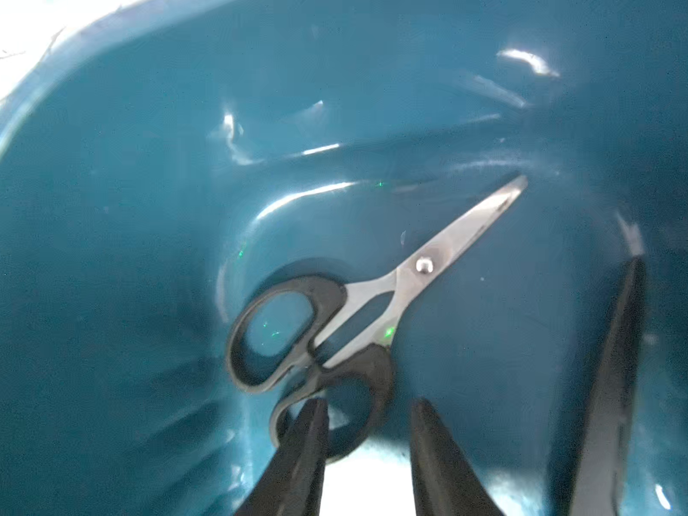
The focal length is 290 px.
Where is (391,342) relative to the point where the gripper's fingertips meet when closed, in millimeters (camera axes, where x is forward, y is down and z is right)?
(9, -21, 9)

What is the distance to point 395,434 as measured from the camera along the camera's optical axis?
0.10 m

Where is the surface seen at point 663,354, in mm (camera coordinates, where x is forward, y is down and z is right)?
(81, 28, 98)

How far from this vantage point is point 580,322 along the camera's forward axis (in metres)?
0.09

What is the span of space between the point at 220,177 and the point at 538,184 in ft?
0.35

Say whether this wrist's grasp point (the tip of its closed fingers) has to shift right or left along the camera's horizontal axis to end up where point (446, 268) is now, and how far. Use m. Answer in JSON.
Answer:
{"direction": "right", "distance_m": 0.028}

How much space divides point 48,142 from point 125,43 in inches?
1.09

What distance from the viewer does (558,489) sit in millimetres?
89

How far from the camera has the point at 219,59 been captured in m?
0.07

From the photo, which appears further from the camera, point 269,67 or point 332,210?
point 332,210

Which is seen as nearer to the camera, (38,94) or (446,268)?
(38,94)

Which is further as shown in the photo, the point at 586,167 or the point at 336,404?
the point at 336,404

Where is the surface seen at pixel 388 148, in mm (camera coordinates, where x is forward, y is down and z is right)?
(96, -34, 15)

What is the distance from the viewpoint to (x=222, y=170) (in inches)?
3.93

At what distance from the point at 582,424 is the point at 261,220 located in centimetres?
12.9

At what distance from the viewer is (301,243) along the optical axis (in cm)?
11.1

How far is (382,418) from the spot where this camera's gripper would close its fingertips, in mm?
13

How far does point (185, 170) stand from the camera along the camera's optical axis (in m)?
0.09

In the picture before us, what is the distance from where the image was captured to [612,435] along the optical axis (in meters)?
0.08

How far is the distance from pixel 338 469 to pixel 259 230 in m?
0.09

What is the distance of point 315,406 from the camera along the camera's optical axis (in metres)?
0.09

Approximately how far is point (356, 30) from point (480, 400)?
0.351 ft

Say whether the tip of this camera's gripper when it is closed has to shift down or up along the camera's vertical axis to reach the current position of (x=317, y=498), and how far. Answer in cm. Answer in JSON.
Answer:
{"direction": "down", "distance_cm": 1.8}

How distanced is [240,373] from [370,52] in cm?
11.2

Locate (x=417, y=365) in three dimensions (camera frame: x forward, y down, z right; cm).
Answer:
(10.3, 3.6, 2.7)
